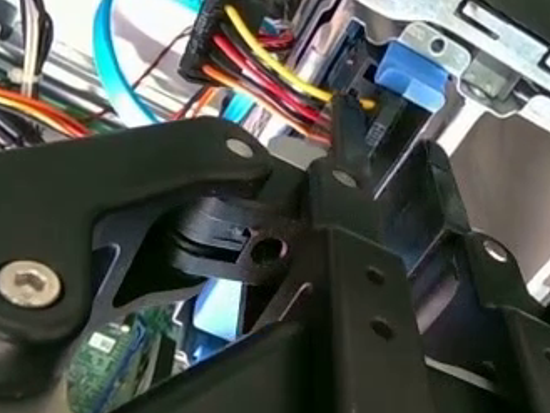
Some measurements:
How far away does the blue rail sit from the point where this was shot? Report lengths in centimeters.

~15 cm

